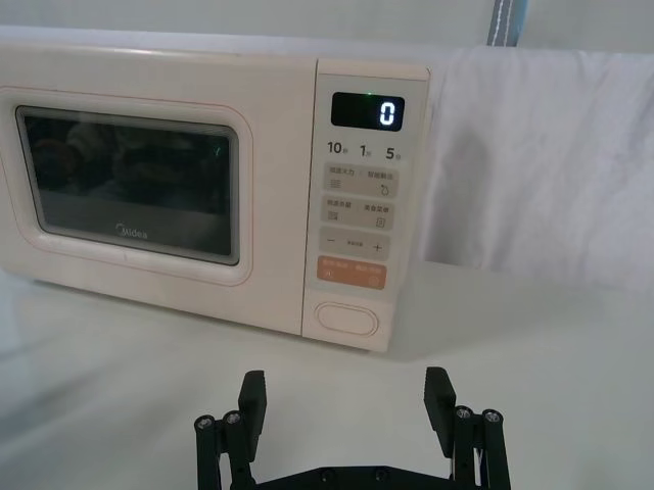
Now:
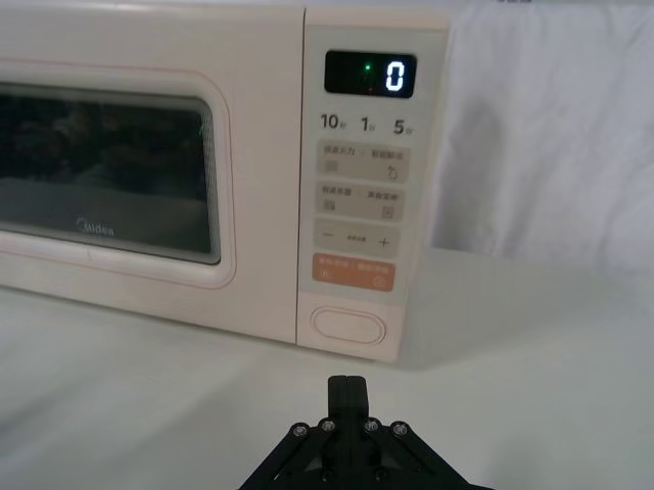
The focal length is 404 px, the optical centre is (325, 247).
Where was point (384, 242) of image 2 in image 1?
[378, 247]
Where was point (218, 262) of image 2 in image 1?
[236, 263]
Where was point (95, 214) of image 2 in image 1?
[133, 220]
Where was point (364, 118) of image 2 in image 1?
[362, 146]
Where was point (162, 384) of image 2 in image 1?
[187, 365]
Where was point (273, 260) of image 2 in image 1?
[284, 262]
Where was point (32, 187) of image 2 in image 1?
[80, 196]
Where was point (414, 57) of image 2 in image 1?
[402, 99]
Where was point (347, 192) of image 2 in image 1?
[348, 205]
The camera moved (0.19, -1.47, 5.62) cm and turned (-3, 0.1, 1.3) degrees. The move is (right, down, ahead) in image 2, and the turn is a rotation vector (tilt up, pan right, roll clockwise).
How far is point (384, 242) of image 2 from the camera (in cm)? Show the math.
Match in image 1: (378, 247)
Lens distortion: small
Without the rotation = (378, 247) rotated by (3, -0.1, -1.3) degrees = (377, 225)
Disparity in y = 225 - 242 = -17 px
Pixels from centre = 225 - 247 = -22 px
Depth = (focal length · move down - pixels from centre · move ahead) / disparity = (404 · (-1.47) - (-22) · 5.62) / (-17) = (-593.88 - (-123.64)) / (-17) = -470.24 / (-17) = 27.7 cm
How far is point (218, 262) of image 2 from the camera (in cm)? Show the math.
Match in image 1: (236, 263)
Lens distortion: small
Without the rotation = (236, 263) rotated by (3, -0.1, -1.3) degrees = (235, 244)
Disparity in y = 244 - 262 = -18 px
Pixels from centre = 244 - 247 = -3 px
Depth = (focal length · move down - pixels from centre · move ahead) / disparity = (404 · (-1.47) - (-3) · 5.62) / (-18) = (-593.88 - (-16.86)) / (-18) = -577.02 / (-18) = 32.1 cm
